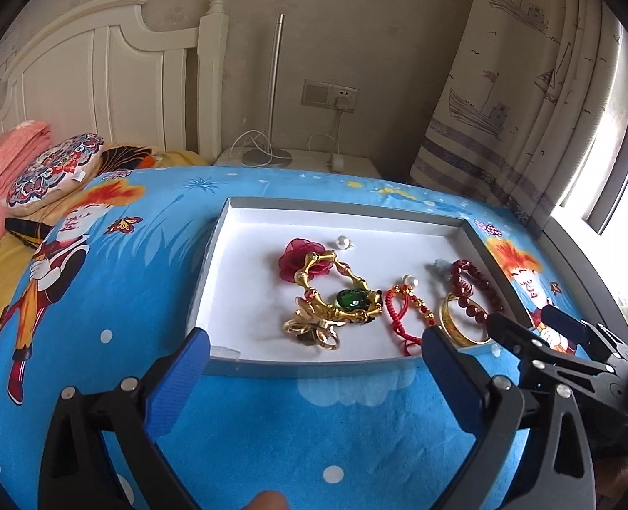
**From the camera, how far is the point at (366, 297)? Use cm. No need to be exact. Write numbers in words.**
Twenty centimetres

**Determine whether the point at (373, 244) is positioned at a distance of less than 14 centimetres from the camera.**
No

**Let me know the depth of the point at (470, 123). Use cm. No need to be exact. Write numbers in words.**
Forty-nine centimetres

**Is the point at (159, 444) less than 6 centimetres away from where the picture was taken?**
No

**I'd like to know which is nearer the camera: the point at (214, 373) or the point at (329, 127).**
The point at (214, 373)

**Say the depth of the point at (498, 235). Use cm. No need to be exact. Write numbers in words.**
Thirty-five centimetres

